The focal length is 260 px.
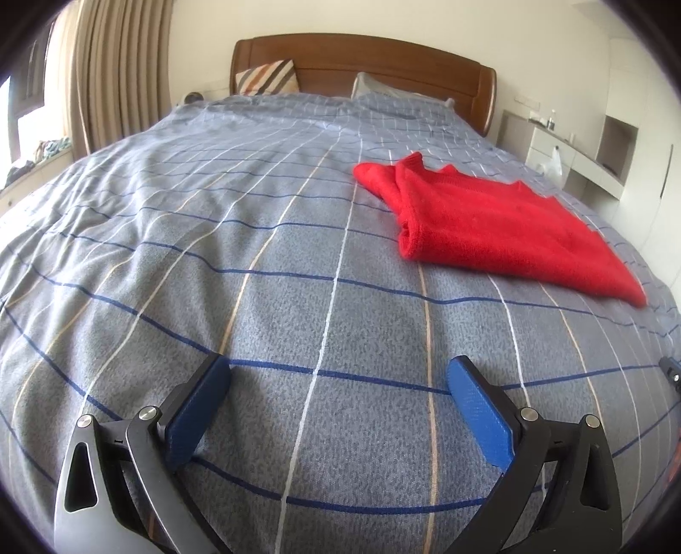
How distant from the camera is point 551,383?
0.284ft

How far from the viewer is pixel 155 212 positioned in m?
0.184

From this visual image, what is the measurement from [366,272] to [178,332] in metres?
0.100

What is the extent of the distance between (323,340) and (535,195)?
0.412 m

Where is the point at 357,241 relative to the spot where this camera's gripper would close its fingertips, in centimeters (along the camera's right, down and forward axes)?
(1.4, -6.0, 3.5)

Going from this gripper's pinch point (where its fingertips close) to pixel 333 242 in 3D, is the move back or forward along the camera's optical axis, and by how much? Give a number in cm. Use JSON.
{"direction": "forward", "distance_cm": 3.2}

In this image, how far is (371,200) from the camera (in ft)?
0.738

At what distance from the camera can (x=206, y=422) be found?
0.233ft

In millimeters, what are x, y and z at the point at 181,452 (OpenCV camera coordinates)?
(-45, 49, 54)

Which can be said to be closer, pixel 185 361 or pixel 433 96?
pixel 185 361

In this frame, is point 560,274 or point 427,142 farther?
point 427,142

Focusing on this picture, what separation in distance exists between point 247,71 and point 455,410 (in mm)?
1938

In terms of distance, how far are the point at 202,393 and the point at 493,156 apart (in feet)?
3.185

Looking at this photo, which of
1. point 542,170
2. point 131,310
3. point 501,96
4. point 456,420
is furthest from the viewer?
point 501,96

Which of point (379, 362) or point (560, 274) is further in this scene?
point (560, 274)

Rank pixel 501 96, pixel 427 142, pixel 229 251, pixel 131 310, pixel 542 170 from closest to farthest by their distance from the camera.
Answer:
1. pixel 131 310
2. pixel 229 251
3. pixel 427 142
4. pixel 542 170
5. pixel 501 96

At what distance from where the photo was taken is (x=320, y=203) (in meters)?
0.208

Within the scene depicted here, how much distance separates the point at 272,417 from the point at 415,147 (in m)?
0.563

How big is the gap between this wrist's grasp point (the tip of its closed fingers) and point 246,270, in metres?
0.064

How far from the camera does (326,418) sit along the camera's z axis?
0.080 meters

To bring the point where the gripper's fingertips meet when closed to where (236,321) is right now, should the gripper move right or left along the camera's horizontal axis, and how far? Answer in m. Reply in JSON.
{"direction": "left", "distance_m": 0.043}

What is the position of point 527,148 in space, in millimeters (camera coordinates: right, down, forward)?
(1207, -845, 1175)

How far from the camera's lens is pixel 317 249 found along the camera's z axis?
0.155 m

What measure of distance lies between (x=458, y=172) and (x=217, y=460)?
40.6 centimetres

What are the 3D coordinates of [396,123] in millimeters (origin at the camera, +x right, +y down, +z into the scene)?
(240, -635, 895)

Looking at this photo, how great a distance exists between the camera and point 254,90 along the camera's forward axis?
1272mm

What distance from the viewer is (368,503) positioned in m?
0.058
